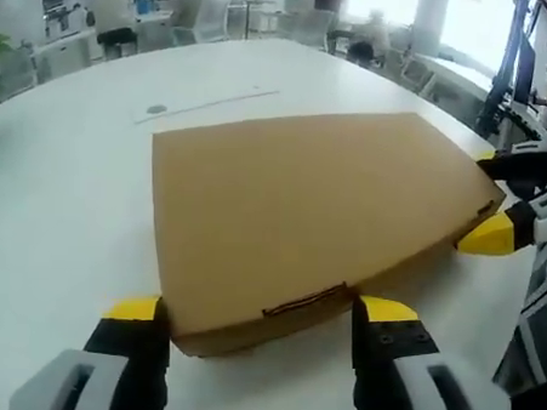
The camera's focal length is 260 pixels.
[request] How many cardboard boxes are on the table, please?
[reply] Just one
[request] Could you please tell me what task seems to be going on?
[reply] Handling a cardboard box
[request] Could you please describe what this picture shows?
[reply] Black grippers with yellow tips are around a flat brown cardboard box on a large white table, with chairs and desks in a bright room behind it.
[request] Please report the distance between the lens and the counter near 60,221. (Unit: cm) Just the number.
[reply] 21.7
